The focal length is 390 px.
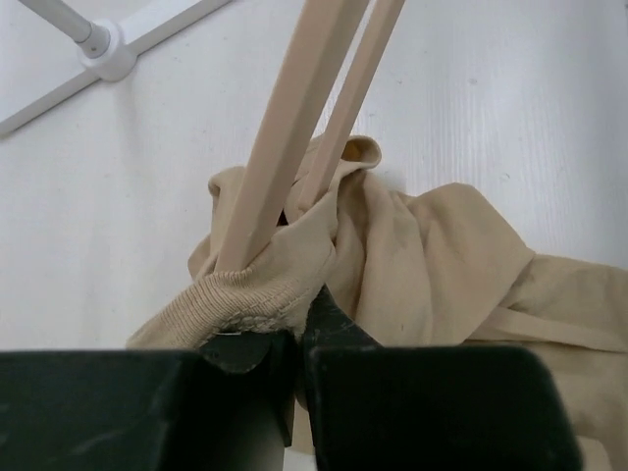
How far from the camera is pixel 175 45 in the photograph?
40.9cm

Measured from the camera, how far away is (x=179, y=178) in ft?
1.263

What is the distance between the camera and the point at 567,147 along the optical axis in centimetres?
29.2

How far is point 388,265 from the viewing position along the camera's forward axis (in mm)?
208

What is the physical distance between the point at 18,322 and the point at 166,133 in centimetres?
26.7

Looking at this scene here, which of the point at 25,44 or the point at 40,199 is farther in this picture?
the point at 25,44

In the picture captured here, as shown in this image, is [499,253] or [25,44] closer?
[499,253]

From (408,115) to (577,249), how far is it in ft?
0.552

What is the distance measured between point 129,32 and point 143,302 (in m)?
0.285

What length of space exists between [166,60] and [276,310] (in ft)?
1.335

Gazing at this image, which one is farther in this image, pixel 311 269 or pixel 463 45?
pixel 463 45

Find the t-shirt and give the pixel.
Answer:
(422, 265)

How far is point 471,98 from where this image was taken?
317mm

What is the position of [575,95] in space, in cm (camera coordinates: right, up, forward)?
(20.1, 11.3, 29.5)

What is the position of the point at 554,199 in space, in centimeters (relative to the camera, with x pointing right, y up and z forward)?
(18.1, 3.1, 28.9)

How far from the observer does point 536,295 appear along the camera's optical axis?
0.264 meters

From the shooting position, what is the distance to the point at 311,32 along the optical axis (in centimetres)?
8.0

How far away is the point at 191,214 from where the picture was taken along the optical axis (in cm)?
37.6
